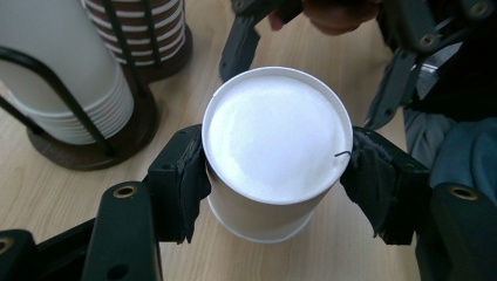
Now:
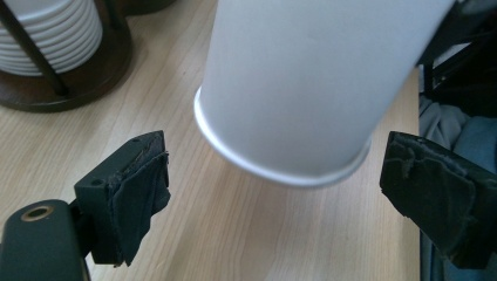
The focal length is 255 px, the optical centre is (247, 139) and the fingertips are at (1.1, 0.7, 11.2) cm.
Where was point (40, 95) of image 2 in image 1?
[94, 158]
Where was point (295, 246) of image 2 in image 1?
[305, 257]
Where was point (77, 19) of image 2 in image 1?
[119, 99]
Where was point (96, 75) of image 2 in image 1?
[133, 136]
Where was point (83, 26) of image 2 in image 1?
[122, 102]
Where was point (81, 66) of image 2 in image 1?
[121, 130]
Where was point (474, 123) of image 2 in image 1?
[455, 130]
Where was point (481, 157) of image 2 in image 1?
[457, 163]
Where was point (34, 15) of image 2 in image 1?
[93, 105]
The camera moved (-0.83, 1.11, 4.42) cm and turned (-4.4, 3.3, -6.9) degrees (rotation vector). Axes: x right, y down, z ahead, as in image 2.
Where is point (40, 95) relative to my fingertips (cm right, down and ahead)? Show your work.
Same point in image 1: (94, 158)
Lens distortion: small
With the camera's turn undone = (94, 158) rotated by (4.4, -3.3, 6.9) degrees = (73, 119)
Parallax in x = 73 − 40 = 33 px
Pixels from centre = 73 − 247 = -174 px
Depth = (focal length × move right − pixels from centre × move ahead) / parallax = (255 × (-0.83) − (-174) × 4.42) / 33 = (-211.65 − (-769.08)) / 33 = 557.43 / 33 = 16.9 cm
Right of the camera ≈ -13.9 cm
Down from the camera ≈ -3.0 cm
From the fingertips = (right, down, depth) − fingertips = (-13.9, -3.0, 16.9) − (1.1, 0.7, 11.2) = (-15.0, -3.7, 5.7) cm
Would closing now pinch that exact spot? no
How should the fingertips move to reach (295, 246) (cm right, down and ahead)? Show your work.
Same point in image 1: (305, 257)
Lens distortion: small
With the camera's turn undone = (305, 257) rotated by (4.4, -3.3, 6.9) degrees = (275, 238)
Parallax in x = 275 − 295 = -20 px
Pixels from centre = 275 − 247 = 28 px
Depth = (focal length × move right − pixels from centre × move ahead) / parallax = (255 × (-0.83) − 28 × 4.42) / (-20) = (-211.65 − 123.76) / (-20) = -335.41 / (-20) = 16.8 cm
Right of the camera = (x − centre x) × depth / focal length = (295 − 247) × 16.8 / 255 = 3.2 cm
Down from the camera = (y − centre y) × depth / focal length = (246 − 139) × 16.8 / 255 = 7.0 cm
From the fingertips = (right, down, depth) − fingertips = (3.2, 7.0, 16.8) − (1.1, 0.7, 11.2) = (2.1, 6.3, 5.6) cm
Would closing now pinch that exact spot? no
